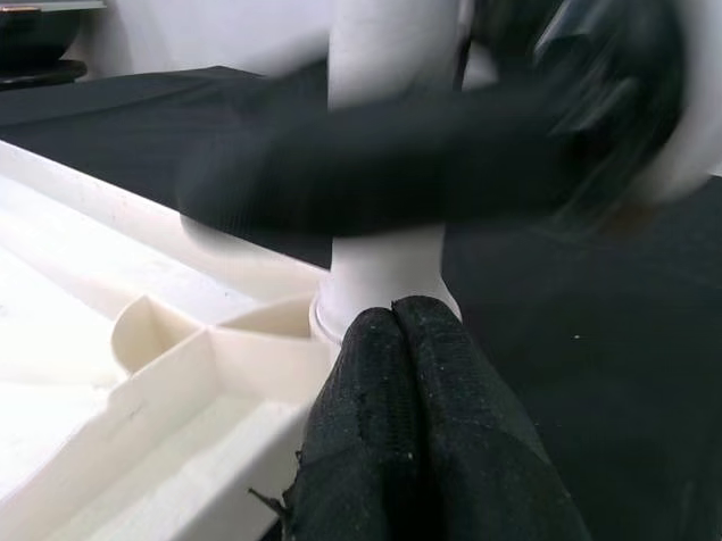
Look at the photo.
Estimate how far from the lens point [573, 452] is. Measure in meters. The camera is 0.174 meters from point [573, 452].
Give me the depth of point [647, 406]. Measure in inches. Point [647, 406] sits about 7.6 inches away.
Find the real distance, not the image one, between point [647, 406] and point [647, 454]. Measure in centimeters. That's roughly 2.6 centimeters.
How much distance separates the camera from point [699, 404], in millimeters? Depth: 195 millimeters.
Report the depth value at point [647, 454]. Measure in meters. Somewhere near 0.173 meters.
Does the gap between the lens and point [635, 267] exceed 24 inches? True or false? false
